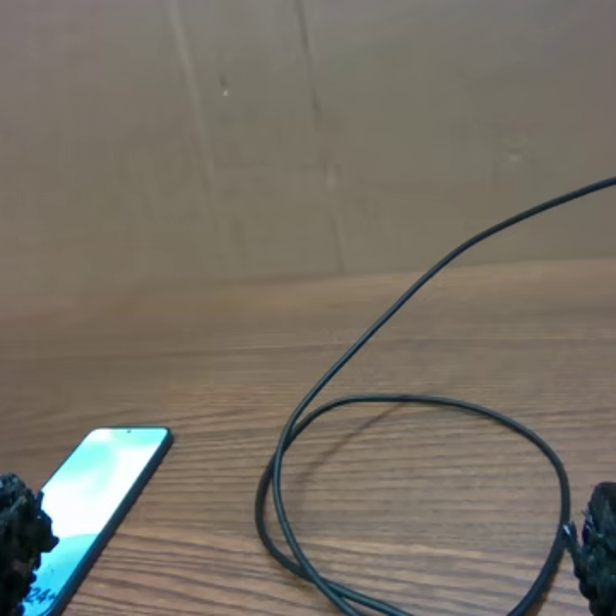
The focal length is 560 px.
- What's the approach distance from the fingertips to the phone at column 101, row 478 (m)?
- 0.229 meters
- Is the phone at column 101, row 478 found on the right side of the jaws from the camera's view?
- no
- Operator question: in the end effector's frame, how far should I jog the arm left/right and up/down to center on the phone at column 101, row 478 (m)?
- 0.153 meters left / 0.200 meters down
